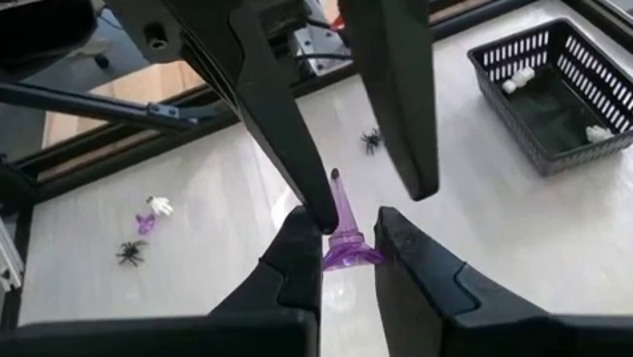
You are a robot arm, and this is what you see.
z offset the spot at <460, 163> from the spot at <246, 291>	37.3cm
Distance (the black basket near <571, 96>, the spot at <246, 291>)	48.2cm
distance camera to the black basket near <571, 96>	44.6cm
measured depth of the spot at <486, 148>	44.3cm
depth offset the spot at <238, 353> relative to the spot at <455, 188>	-39.1cm
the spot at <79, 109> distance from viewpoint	46.4cm
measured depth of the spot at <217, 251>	44.9cm
